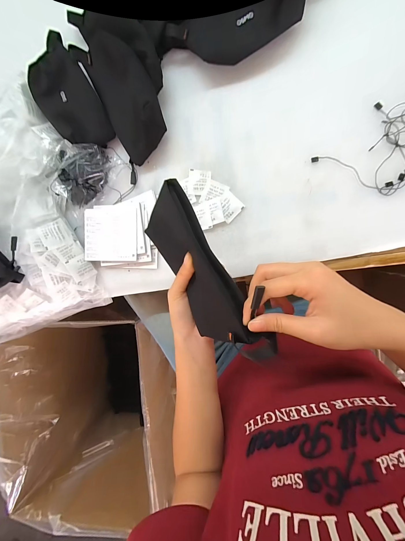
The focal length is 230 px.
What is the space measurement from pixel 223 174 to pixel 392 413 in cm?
37.1

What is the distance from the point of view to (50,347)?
0.818 metres

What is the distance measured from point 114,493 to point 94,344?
1.881 feet

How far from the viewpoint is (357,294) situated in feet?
0.674

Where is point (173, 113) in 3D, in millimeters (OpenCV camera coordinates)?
(-51, -276, 397)

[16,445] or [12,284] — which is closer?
[12,284]

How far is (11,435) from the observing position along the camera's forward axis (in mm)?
688

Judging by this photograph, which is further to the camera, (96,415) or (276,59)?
(96,415)

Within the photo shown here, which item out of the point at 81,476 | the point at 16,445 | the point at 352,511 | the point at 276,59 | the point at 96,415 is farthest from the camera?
the point at 96,415

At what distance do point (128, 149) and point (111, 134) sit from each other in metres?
0.062

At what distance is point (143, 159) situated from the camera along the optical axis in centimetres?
39.3

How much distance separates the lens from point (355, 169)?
347mm

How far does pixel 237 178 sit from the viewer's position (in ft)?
1.242

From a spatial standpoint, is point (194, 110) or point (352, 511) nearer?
point (352, 511)

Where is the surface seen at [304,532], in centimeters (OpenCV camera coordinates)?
(7.5, 19.1, 16.5)

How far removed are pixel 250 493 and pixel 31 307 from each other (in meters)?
0.431

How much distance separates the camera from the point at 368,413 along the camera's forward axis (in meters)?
0.217

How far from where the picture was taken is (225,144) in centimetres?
38.4

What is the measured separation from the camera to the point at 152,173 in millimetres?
410

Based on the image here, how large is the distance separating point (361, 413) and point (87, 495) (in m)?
1.079

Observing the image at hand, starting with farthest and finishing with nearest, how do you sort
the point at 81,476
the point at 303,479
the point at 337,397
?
the point at 81,476 > the point at 337,397 > the point at 303,479

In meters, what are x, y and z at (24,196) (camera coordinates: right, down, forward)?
(-0.311, -0.128, 0.393)

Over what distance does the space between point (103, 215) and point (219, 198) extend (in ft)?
0.702
